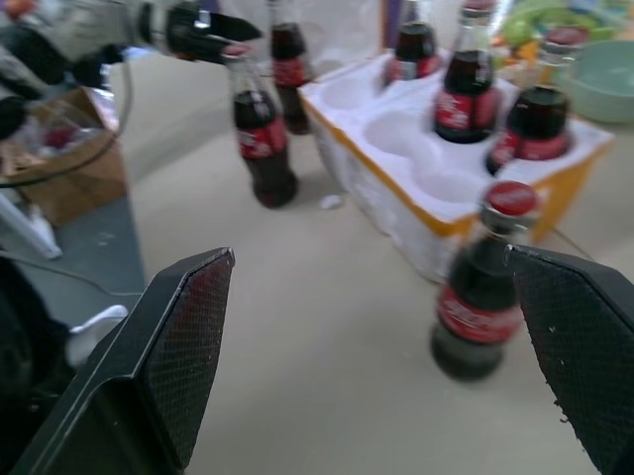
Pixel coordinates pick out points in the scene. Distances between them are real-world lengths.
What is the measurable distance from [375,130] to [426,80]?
0.280 ft

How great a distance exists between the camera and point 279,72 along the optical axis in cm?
48.9

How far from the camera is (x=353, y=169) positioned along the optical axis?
1.269 ft

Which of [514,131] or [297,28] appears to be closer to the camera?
[514,131]

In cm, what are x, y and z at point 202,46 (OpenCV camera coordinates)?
(-12.3, -21.5, 43.5)

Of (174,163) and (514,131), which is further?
(174,163)

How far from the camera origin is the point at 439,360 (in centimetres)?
30.7

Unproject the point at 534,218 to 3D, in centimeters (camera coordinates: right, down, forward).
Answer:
(11.3, -1.0, 19.7)

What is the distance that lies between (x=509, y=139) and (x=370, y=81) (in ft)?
0.592

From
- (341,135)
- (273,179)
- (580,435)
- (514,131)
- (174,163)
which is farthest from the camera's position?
(174,163)

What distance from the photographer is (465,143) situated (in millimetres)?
366

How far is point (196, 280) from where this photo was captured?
0.078m

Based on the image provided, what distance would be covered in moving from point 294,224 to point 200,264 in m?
0.358

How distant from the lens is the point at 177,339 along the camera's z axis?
0.220 ft

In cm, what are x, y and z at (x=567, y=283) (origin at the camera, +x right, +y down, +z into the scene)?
(5.1, 0.9, 7.7)

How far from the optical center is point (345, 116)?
1.247 ft

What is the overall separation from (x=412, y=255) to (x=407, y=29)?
0.235 m

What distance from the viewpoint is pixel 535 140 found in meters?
0.297

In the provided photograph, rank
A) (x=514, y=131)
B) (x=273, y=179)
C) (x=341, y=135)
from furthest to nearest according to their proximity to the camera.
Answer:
(x=273, y=179), (x=341, y=135), (x=514, y=131)

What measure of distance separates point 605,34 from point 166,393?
0.683 meters

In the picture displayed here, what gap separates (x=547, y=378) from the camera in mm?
83

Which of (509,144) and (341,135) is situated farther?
(341,135)

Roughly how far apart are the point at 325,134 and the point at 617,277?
0.362 meters
